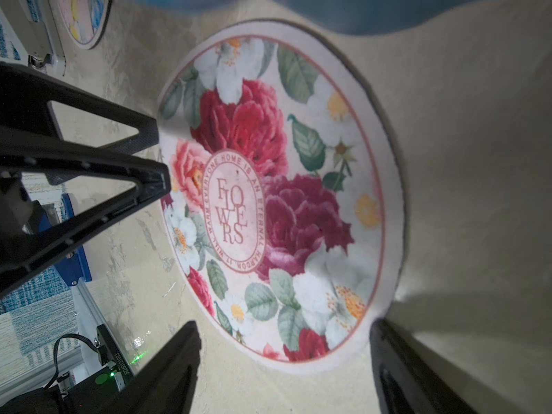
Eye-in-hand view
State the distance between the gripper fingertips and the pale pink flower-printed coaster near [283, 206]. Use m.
0.055 m.
